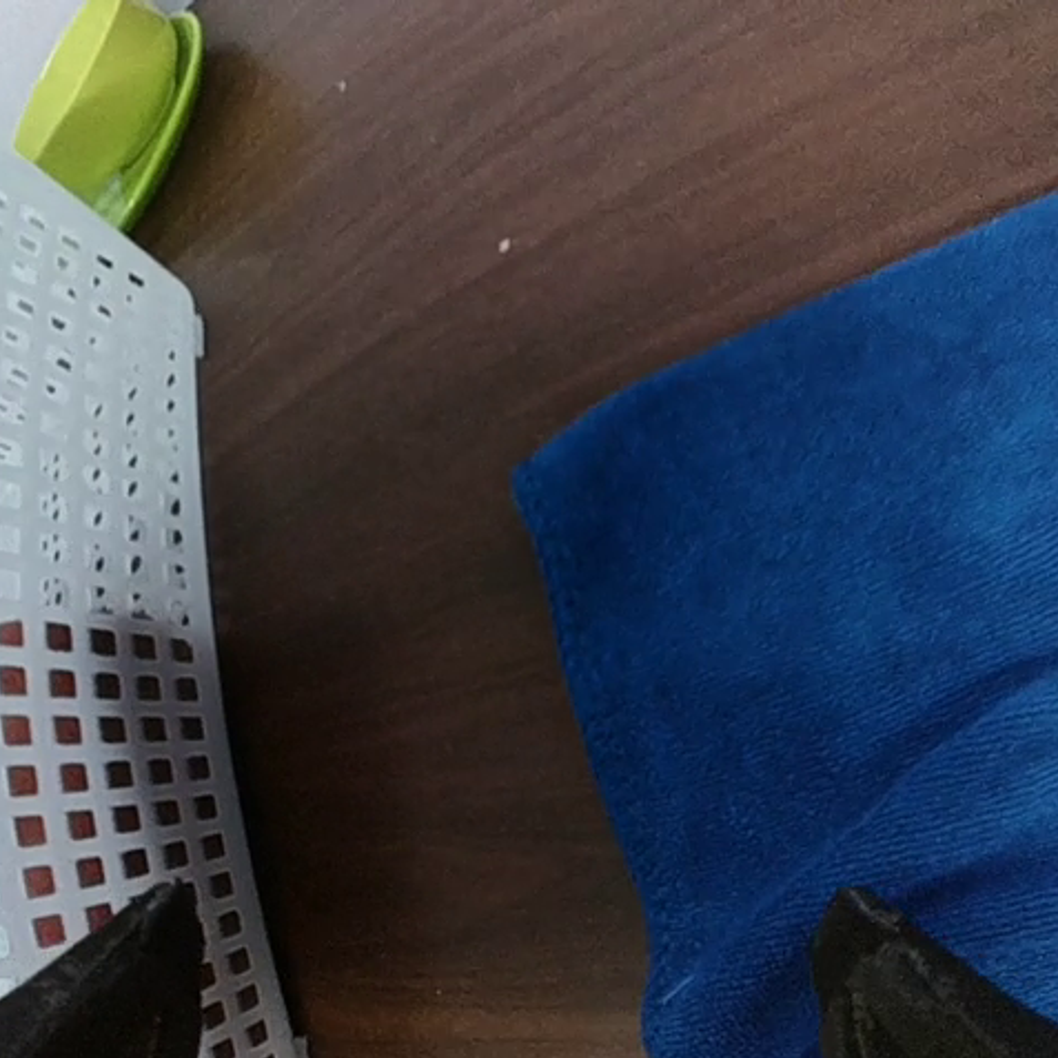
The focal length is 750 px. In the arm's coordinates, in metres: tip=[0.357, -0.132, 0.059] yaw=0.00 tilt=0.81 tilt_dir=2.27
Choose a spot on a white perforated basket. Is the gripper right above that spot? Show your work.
White perforated basket: at (29, 753)
Spot straight below the gripper: (643, 871)
Gap right in the picture ~ -0.101 m
Gap up in the picture ~ 0.018 m
Picture right, in the arm's axes = (cos(yaw), sin(yaw)) = (cos(0.00), sin(0.00)) = (1.000, 0.000)
Picture up, in the arm's axes = (-sin(yaw), cos(yaw)) = (0.000, 1.000)
Move = gap right * picture right + gap up * picture up = -0.101 * (1.000, 0.000) + 0.018 * (0.000, 1.000) = (-0.101, 0.018) m
Target = tip + move = (0.357, -0.132) + (-0.101, 0.018) = (0.256, -0.114) m
Distance to move = sqrt((-0.101)**2 + 0.018**2) = 0.103 m
Lined up (within 0.02 m)? 0.103 >= 0.02, so no
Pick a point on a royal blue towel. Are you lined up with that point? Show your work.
Royal blue towel: at (868, 555)
Spot straight below the gripper: (643, 871)
Gap right in the picture ~ 0.043 m
Gap up in the picture ~ 0.056 m
Picture right, in the arm's axes = (cos(yaw), sin(yaw)) = (cos(0.00), sin(0.00)) = (1.000, 0.000)
Picture up, in the arm's axes = (-sin(yaw), cos(yaw)) = (0.000, 1.000)
Move = gap right * picture right + gap up * picture up = 0.043 * (1.000, 0.000) + 0.056 * (0.000, 1.000) = (0.043, 0.056) m
Target = tip + move = (0.357, -0.132) + (0.043, 0.056) = (0.400, -0.076) m
Distance to move = sqrt(0.043**2 + 0.056**2) = 0.071 m
Lined up (within 0.02 m)? 0.071 >= 0.02, so no
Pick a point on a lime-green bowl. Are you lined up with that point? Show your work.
Lime-green bowl: at (105, 89)
Spot straight below the gripper: (643, 871)
Gap right in the picture ~ -0.197 m
Gap up in the picture ~ 0.267 m
Picture right, in the arm's axes = (cos(yaw), sin(yaw)) = (cos(0.00), sin(0.00)) = (1.000, 0.000)
Picture up, in the arm's axes = (-sin(yaw), cos(yaw)) = (0.000, 1.000)
Move = gap right * picture right + gap up * picture up = -0.197 * (1.000, 0.000) + 0.267 * (0.000, 1.000) = (-0.197, 0.267) m
Target = tip + move = (0.357, -0.132) + (-0.197, 0.267) = (0.160, 0.135) m
Distance to move = sqrt((-0.197)**2 + 0.267**2) = 0.332 m
Lined up (within 0.02 m)? 0.332 >= 0.02, so no
